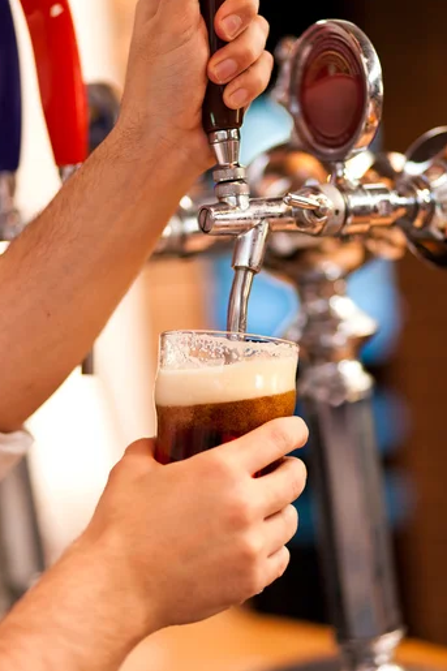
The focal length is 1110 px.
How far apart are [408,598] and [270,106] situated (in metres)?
1.93

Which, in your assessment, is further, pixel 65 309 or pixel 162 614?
pixel 65 309

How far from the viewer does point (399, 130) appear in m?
4.21

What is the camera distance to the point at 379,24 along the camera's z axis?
422 cm

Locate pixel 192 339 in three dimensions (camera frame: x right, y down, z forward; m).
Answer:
(-0.02, 0.00, 0.63)

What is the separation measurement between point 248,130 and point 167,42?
362 centimetres

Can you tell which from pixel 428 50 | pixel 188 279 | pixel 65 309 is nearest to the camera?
pixel 65 309

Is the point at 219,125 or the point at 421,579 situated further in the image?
the point at 421,579

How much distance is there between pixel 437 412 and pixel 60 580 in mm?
3576

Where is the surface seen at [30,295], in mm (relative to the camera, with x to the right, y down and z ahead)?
(-156, -33, 897)

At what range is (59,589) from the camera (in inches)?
25.0

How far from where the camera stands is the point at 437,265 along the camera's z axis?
0.87 metres

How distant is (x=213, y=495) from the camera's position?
23.5 inches

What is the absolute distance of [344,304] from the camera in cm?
96

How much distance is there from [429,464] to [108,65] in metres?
2.20

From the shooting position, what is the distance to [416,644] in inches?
47.0

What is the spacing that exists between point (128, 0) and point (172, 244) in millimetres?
1722

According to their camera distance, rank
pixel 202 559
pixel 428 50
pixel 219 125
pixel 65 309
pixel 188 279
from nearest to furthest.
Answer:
pixel 202 559, pixel 219 125, pixel 65 309, pixel 188 279, pixel 428 50

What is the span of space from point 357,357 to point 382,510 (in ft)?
0.43

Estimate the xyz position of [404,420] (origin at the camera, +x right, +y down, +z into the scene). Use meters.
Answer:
(0.68, 0.32, 4.17)

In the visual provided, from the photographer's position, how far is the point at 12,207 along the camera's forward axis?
103 centimetres

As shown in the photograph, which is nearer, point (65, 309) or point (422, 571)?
point (65, 309)

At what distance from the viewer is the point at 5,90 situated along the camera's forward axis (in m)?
1.00
